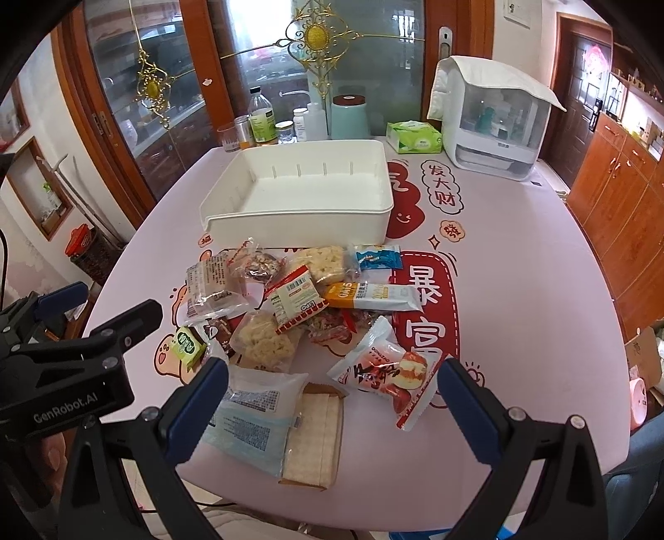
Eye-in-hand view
> Check which of point (355, 504) and point (198, 419) is farther from the camera.
Farther: point (355, 504)
> Could you tell me how far apart point (355, 504) and point (198, 419) really are, in mm? Roughly is fine.
It comes to 247 millimeters.
> Assess if point (322, 454) is at a larger distance from the camera than point (234, 263). Reply YES or NO.
NO.
> Point (155, 306) or point (320, 314), farther from camera?
That's point (320, 314).
> Looking at this photo, what's the depth of point (298, 88), in mm? Roughly is fine.
It's about 585 millimeters away.
> Judging from the image, how far is point (298, 88) from point (322, 454), in mm? Roughly is fine.
roughly 855 millimeters
